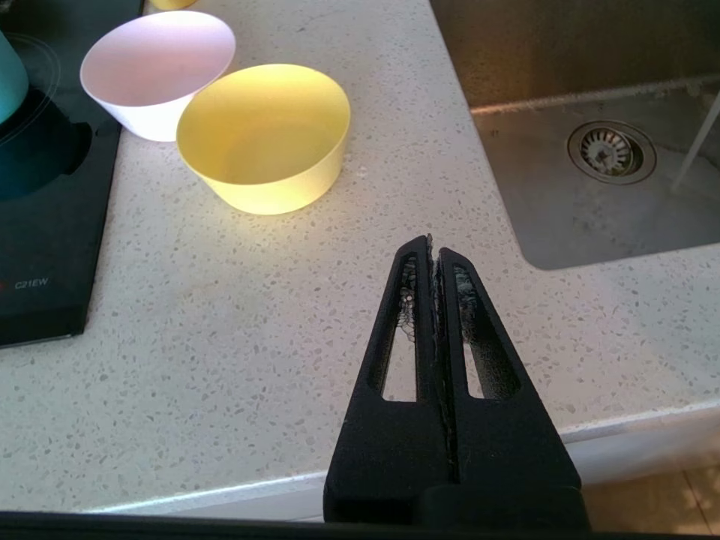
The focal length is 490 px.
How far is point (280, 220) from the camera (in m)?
0.352
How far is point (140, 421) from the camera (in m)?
0.282
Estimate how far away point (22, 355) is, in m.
0.307
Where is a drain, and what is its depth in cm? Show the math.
Pixel: (609, 148)
Edge pixels: (568, 153), (655, 153)
Size in the image = 655 − 568 = 87 px
Physical size ≈ 11.4 cm
Depth = focal length × physical size / size in the image = 490 × 11.4 / 87 = 64.2 cm
